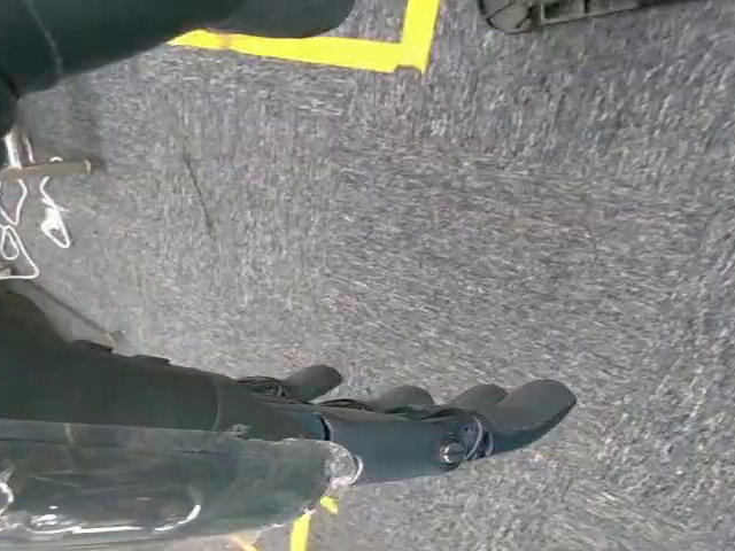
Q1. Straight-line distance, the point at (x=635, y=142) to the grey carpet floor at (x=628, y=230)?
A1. Estimated: 8.3cm.

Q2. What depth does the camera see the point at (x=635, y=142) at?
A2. 44.3cm from the camera.

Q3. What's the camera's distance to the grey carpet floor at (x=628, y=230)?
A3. Close to 46.7cm.

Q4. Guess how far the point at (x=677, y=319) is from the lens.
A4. The depth is 46.0cm.

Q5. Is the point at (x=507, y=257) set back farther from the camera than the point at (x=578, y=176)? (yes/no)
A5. yes

